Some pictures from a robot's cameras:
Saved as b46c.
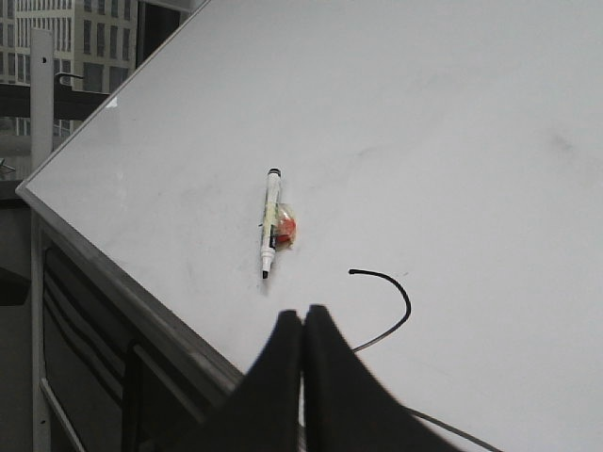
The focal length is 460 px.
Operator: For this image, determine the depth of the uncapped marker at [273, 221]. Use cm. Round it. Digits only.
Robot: 46
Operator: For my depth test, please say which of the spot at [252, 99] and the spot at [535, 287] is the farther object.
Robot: spot at [252, 99]
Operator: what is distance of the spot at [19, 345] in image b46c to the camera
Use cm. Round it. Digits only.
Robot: 103
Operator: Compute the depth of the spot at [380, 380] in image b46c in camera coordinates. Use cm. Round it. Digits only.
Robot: 34
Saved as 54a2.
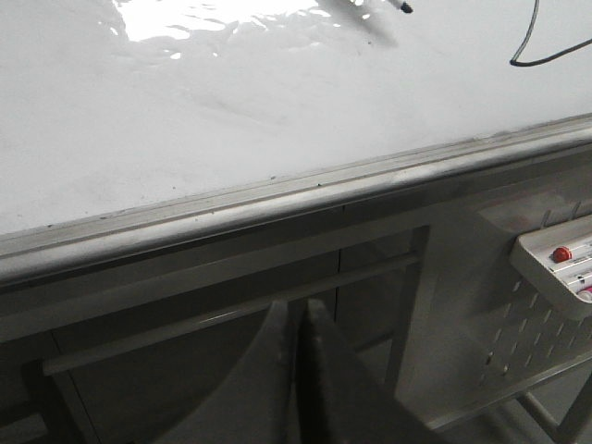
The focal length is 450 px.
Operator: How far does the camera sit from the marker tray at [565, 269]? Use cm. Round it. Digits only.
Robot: 42
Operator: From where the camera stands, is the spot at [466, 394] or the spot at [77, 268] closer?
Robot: spot at [77, 268]
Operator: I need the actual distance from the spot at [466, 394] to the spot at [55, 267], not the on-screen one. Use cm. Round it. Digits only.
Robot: 58
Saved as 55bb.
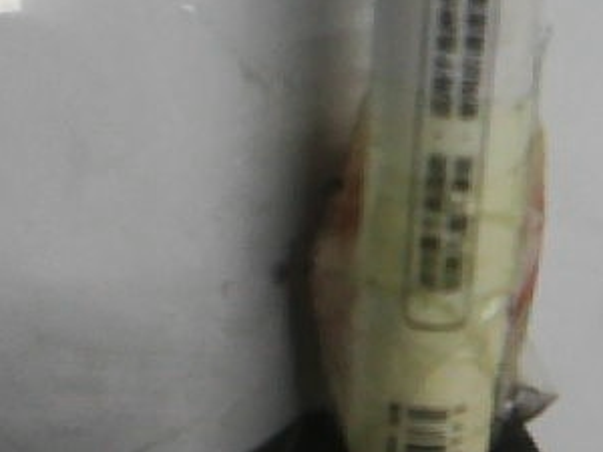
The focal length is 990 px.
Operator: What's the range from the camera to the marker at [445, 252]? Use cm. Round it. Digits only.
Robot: 8
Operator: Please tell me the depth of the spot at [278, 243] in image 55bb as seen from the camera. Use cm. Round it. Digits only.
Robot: 11
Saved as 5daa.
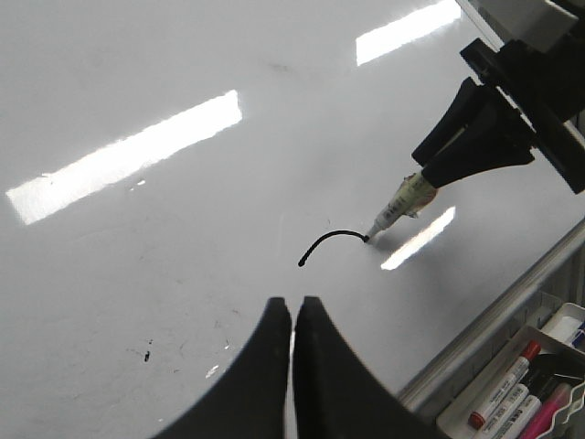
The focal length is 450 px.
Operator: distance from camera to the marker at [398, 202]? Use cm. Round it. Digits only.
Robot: 37
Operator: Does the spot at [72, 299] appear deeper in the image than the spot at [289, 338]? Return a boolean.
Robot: True
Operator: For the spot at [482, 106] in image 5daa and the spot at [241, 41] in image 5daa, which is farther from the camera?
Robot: spot at [241, 41] in image 5daa
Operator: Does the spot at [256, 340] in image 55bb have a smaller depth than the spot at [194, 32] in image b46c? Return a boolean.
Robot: True
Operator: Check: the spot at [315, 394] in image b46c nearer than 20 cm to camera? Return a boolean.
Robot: True
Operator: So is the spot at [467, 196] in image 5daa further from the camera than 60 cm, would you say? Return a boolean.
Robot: False
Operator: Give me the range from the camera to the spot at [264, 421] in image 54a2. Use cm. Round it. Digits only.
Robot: 6
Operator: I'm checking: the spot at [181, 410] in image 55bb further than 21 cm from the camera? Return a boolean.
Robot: False
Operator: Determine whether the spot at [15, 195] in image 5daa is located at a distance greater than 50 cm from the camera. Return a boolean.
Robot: False
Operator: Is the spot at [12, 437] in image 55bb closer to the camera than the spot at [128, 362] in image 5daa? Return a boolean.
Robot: True
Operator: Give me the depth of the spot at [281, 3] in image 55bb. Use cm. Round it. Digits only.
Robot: 10
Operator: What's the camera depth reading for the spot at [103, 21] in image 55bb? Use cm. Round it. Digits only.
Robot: 10
